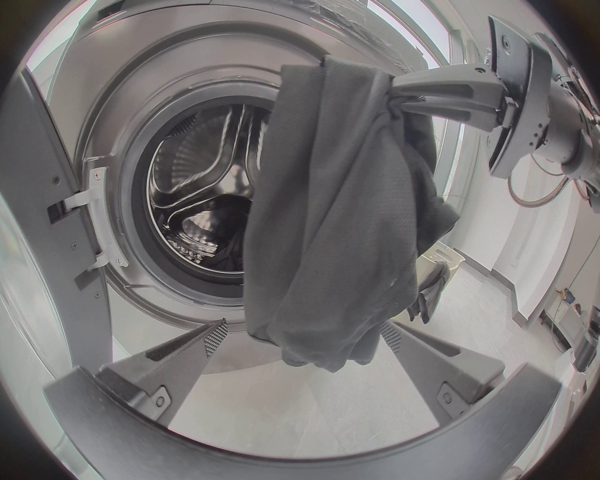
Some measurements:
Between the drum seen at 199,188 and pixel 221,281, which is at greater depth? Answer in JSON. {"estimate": "drum seen at 199,188"}
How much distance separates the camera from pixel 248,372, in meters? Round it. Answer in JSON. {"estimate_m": 0.37}
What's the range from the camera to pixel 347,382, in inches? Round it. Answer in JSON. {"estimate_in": 15}
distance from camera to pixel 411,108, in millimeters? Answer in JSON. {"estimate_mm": 71}
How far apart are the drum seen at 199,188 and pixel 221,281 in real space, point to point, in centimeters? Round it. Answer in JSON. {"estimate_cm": 27}
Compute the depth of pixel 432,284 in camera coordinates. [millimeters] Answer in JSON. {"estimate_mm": 468}
